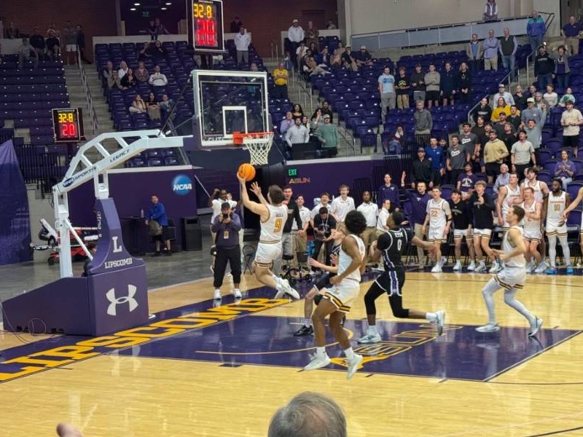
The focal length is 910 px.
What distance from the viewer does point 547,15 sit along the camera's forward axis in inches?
1140

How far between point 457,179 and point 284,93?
837 centimetres

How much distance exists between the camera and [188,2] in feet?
43.1

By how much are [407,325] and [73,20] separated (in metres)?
24.9

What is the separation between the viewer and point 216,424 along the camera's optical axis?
851 centimetres

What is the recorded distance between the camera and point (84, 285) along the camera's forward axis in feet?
43.1

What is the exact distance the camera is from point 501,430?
794cm

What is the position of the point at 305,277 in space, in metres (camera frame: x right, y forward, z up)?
(0.28, 18.12, -1.19)

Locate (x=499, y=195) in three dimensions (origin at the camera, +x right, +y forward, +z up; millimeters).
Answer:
(4189, 18261, 462)

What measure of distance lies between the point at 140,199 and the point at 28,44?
28.7 ft

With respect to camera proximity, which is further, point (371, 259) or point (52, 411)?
point (371, 259)

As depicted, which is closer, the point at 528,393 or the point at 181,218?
the point at 528,393

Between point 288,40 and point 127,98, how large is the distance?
668 cm

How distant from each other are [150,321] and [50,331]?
1556 millimetres

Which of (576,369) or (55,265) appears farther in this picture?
(55,265)

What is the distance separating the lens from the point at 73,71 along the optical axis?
30.6m

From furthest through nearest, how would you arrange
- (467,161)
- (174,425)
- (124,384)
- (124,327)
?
(467,161) → (124,327) → (124,384) → (174,425)

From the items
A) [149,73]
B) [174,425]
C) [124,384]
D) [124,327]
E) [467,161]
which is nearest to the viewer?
[174,425]

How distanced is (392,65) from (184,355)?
19262mm

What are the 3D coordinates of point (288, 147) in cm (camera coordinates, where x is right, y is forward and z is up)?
(-9, 2489, 195)

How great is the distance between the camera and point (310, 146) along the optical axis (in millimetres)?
25060

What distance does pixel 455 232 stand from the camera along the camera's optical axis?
18.7 m

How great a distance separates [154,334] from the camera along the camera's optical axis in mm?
13299
